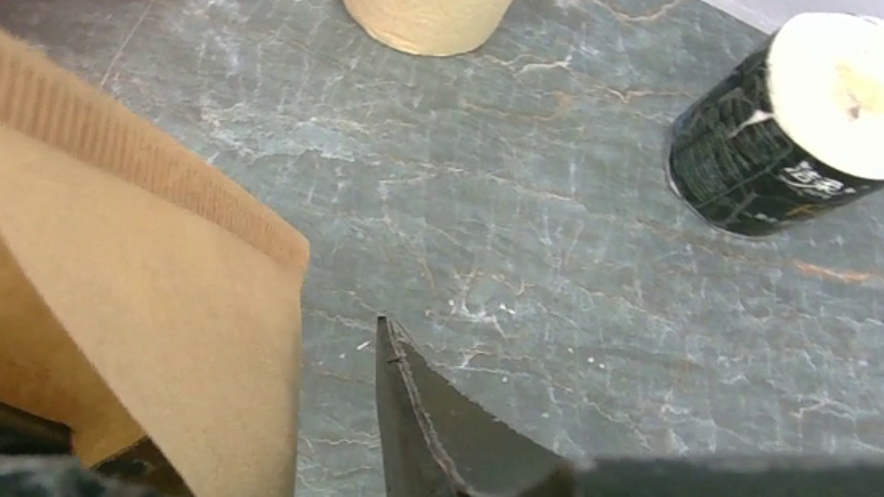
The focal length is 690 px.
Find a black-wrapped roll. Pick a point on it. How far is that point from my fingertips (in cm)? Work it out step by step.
Where the fingertips would meet: at (336, 337), depth ~ 14.9 cm
Black-wrapped roll: at (816, 127), depth ~ 35.3 cm
Ahead = object depth - fingertip depth = 35.3 - 14.9 = 20.4 cm
Right of the fingertips ~ 24.5 cm
Down from the fingertips ~ -8.4 cm
Distance = sqrt(ahead**2 + right**2 + down**2) = sqrt(20.4**2 + 24.5**2 + (-8.4)**2) = 33.0 cm
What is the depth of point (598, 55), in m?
0.475
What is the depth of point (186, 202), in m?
0.109
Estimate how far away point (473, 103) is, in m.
0.449
